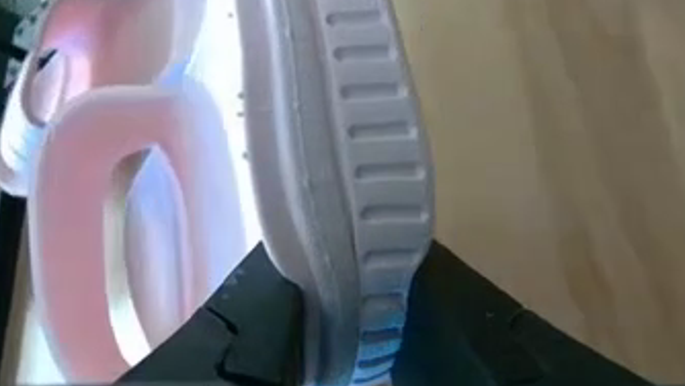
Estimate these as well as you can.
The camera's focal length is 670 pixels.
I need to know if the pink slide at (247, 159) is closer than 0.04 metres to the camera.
No
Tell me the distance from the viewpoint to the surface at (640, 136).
18.1 centimetres from the camera.
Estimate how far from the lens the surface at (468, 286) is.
8.4 centimetres, roughly.
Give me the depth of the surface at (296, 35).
I'd estimate 9.3 centimetres.
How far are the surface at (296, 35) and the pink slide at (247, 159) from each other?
Best guess: 1.9 centimetres.
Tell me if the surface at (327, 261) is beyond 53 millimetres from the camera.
Yes
